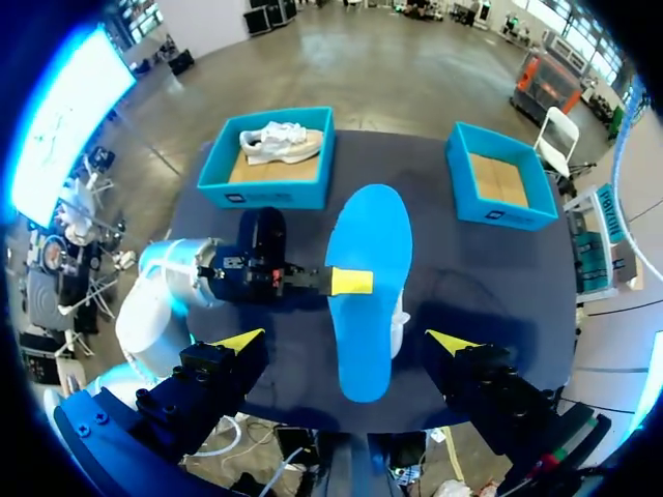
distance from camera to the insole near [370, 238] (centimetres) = 22.6
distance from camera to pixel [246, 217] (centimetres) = 22.2
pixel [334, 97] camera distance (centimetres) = 180.2
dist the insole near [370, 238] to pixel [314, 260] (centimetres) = 38.0
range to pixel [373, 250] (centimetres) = 22.2
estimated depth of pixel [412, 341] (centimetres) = 52.7
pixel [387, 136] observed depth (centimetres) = 69.2
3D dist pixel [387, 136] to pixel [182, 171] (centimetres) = 212.3
